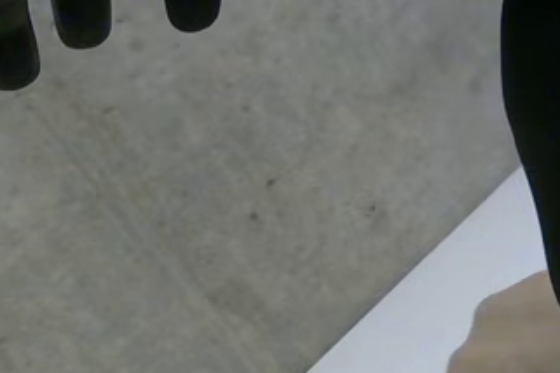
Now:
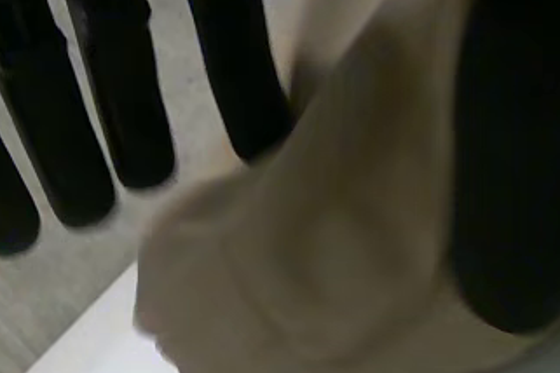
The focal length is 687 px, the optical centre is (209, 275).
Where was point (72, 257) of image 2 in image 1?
[309, 314]
